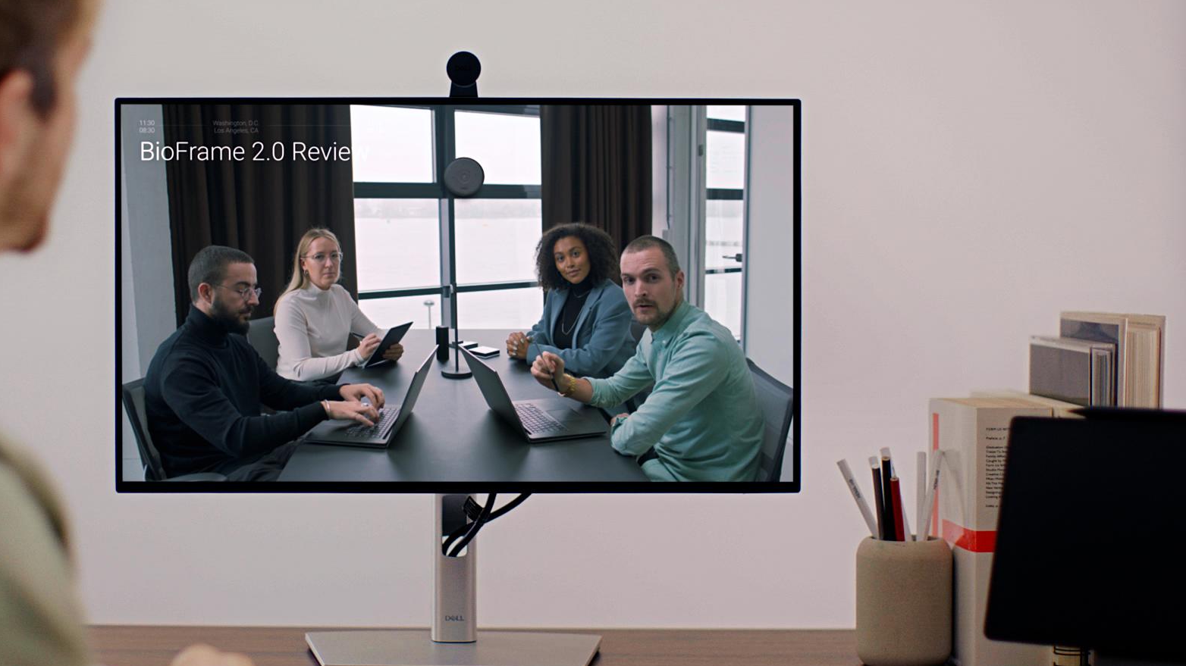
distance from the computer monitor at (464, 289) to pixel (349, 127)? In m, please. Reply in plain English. 0.17 m or so.
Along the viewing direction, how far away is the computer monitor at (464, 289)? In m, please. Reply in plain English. Looks like 1.45 m.
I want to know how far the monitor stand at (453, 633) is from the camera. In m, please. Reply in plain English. 1.49 m, roughly.
